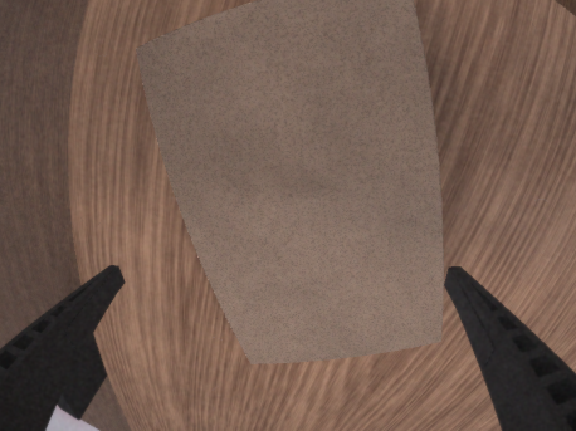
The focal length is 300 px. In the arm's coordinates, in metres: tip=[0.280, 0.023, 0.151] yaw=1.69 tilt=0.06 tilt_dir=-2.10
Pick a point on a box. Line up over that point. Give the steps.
Box: at (307, 167)
Spot straight below the gripper: (295, 205)
Offset right in the image ~ 0.006 m
Offset up in the image ~ 0.019 m
Image right, in the arm's axes = (cos(yaw), sin(yaw)) = (cos(1.69), sin(1.69)) = (-0.119, 0.993)
Image up, in the arm's axes = (-sin(yaw), cos(yaw)) = (-0.993, -0.119)
Move = offset right * image right + offset up * image up = 0.006 * (-0.119, 0.993) + 0.019 * (-0.993, -0.119) = (-0.020, 0.004) m
Target = tip + move = (0.280, 0.023) + (-0.020, 0.004) = (0.260, 0.027) m
Distance to move = sqrt((-0.020)**2 + 0.004**2) = 0.02040 m
Lined up to begin with (within 0.02 m)? 0.02040 >= 0.02, so no
